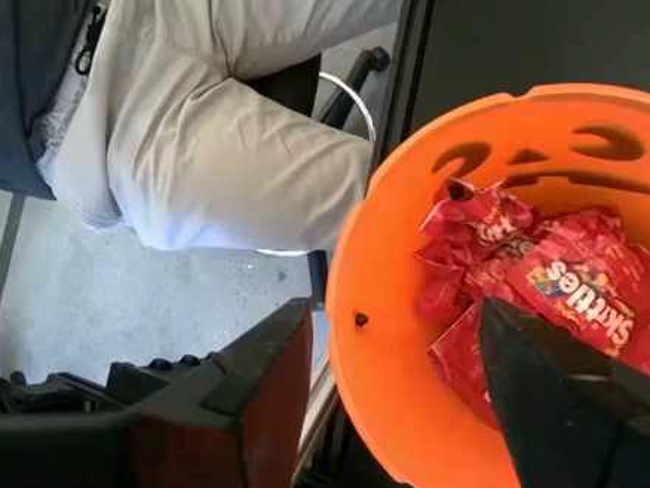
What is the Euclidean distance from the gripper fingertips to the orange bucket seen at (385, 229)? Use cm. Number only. 12.1
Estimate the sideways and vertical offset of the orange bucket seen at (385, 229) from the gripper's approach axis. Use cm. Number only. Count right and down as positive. 0.4, 2.1
